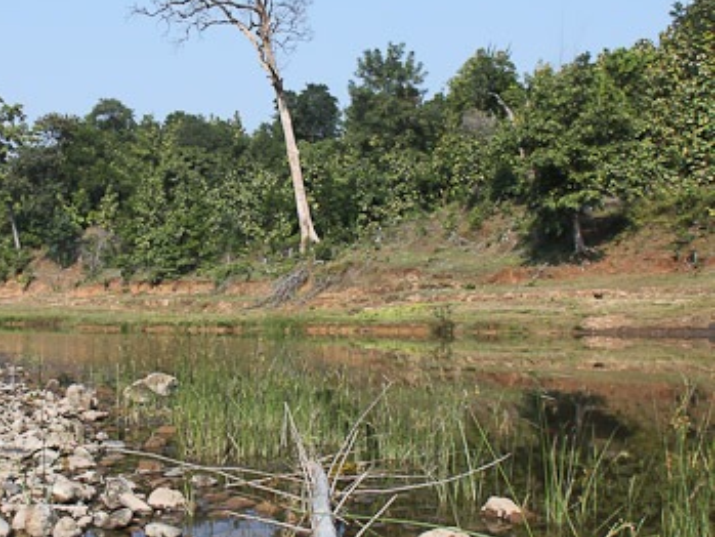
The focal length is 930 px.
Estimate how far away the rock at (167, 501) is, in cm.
837.5
